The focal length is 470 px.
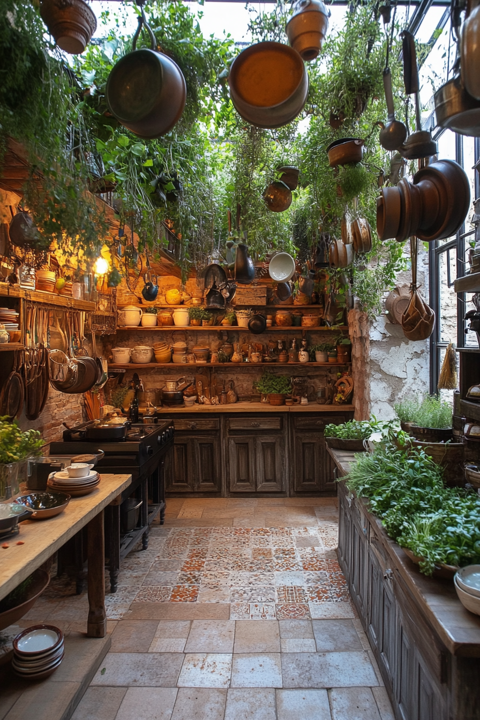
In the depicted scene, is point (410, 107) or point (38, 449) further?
point (410, 107)

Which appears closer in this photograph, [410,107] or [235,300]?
[410,107]

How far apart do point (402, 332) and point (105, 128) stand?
3.14 meters

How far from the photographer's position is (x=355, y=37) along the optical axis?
95.4 inches

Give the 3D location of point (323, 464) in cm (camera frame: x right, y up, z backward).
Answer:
(98, -122, -544)

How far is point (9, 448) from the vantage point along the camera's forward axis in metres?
2.33

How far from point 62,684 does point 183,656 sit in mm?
682

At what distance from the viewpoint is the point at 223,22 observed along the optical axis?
312cm

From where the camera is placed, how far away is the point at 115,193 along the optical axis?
9.05 feet

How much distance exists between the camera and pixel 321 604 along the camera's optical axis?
126 inches

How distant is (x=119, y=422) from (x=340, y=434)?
1.82 m

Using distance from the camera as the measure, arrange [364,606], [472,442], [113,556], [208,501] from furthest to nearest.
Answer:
[208,501]
[113,556]
[364,606]
[472,442]

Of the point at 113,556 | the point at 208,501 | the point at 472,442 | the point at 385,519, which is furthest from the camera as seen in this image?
the point at 208,501

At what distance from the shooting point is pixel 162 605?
3.22m

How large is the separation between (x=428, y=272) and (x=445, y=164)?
2401mm

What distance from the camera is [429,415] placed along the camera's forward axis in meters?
2.88

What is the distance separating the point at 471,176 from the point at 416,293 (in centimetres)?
123

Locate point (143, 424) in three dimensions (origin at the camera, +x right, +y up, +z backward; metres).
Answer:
(-0.91, -0.60, -4.40)

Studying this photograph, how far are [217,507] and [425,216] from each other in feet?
13.3

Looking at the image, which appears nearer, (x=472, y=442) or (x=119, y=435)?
(x=472, y=442)

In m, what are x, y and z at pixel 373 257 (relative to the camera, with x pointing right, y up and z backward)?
(1.25, 0.96, -4.37)

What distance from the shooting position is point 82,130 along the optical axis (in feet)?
7.54

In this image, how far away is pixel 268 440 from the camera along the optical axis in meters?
5.46
